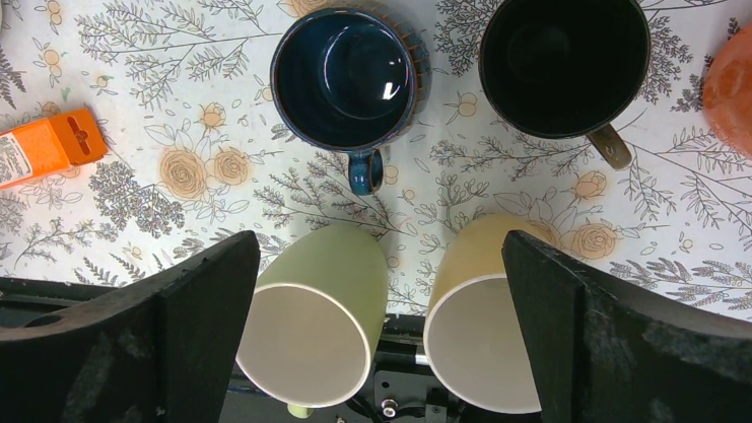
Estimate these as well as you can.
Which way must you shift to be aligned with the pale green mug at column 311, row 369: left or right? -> It's left for the pale green mug at column 311, row 369.
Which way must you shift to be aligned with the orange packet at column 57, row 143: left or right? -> It's left for the orange packet at column 57, row 143.
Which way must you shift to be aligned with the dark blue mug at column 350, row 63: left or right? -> It's left for the dark blue mug at column 350, row 63.
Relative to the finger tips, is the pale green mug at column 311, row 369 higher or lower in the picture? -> The pale green mug at column 311, row 369 is lower in the picture.
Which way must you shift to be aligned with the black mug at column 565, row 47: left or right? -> It's right for the black mug at column 565, row 47.
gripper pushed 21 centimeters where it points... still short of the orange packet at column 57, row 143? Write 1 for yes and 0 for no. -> 0
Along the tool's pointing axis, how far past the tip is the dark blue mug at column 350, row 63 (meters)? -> About 0.157 meters.
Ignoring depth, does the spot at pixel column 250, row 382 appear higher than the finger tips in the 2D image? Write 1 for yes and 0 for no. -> 0.
